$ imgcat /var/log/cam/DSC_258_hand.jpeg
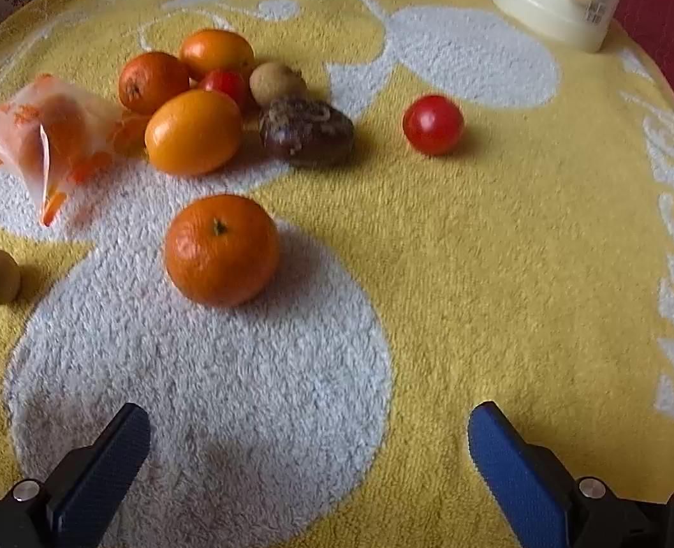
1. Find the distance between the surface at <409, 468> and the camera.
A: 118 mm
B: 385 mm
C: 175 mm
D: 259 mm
A
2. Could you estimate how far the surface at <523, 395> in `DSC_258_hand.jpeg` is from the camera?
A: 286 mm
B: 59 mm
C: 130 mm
C
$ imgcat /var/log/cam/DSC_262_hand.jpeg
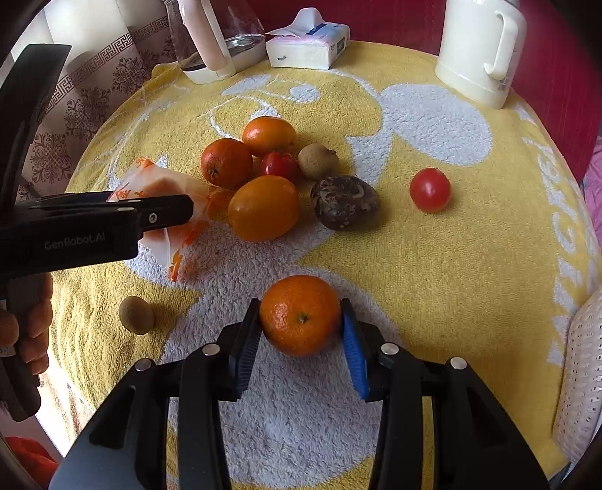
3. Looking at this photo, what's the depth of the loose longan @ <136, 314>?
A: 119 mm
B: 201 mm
A
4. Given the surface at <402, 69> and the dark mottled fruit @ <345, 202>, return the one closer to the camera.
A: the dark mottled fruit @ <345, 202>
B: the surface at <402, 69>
A
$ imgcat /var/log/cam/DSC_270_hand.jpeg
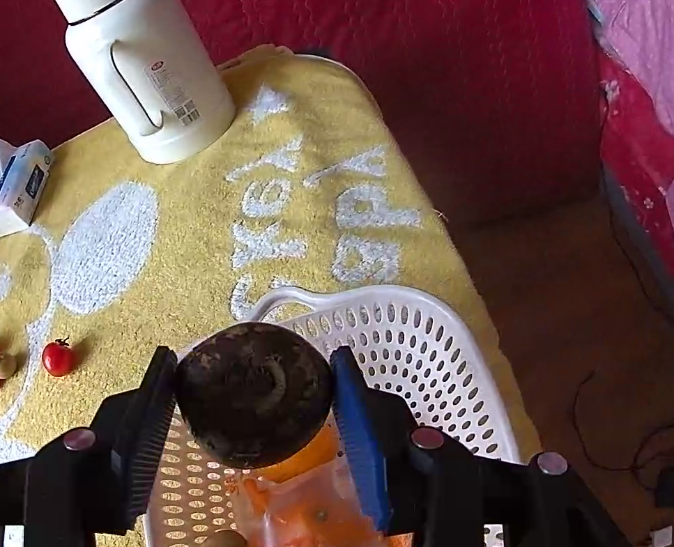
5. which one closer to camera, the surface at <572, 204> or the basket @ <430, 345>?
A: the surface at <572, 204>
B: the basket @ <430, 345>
B
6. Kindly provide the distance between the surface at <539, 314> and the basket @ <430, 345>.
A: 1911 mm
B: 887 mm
B
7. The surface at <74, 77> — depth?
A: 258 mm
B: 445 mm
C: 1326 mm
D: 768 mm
D
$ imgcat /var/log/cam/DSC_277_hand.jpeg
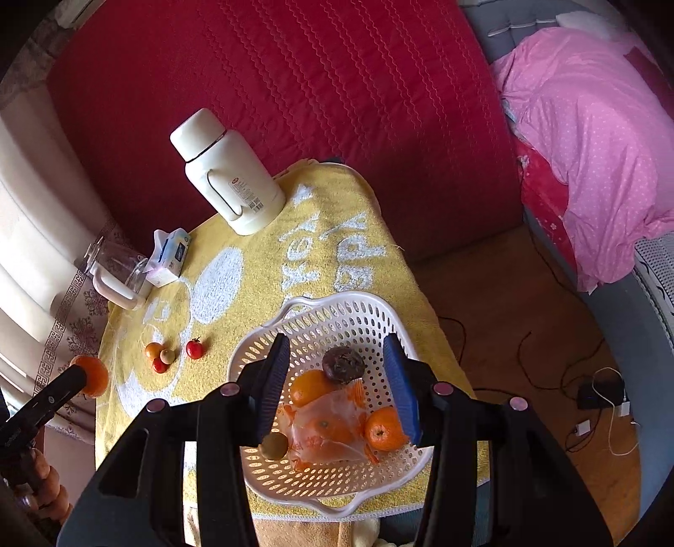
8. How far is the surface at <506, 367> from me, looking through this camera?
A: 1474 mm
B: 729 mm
B
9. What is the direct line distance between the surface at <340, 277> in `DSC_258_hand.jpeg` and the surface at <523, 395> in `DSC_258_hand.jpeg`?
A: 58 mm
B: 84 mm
B
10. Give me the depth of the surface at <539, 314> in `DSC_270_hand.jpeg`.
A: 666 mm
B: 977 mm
B
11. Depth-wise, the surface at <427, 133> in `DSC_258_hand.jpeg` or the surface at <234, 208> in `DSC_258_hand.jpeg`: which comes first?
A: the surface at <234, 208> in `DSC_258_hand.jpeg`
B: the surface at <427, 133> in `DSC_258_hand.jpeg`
A
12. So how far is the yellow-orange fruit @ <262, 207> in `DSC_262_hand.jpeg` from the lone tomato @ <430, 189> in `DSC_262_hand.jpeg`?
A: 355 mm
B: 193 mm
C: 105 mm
C
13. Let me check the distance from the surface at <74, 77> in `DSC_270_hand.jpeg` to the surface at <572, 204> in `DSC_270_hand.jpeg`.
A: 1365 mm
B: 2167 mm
A
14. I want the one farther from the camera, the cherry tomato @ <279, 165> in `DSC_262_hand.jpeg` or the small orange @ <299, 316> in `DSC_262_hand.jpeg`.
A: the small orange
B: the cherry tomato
B
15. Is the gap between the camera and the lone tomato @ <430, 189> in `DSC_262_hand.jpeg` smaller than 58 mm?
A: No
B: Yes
A
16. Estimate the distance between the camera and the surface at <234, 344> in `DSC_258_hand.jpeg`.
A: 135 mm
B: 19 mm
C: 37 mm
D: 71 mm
A
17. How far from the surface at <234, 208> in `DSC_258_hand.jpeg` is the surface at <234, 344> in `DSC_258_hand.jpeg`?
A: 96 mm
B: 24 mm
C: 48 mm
C
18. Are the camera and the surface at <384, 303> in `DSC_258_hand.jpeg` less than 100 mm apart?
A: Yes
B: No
B
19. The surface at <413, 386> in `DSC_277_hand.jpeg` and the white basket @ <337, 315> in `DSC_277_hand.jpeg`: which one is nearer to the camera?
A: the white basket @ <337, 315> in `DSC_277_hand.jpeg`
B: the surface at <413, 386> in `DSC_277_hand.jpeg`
B
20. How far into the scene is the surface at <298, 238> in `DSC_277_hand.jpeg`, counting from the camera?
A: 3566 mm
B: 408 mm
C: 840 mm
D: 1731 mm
B
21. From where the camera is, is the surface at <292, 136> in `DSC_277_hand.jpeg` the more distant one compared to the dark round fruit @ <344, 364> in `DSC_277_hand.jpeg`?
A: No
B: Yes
B
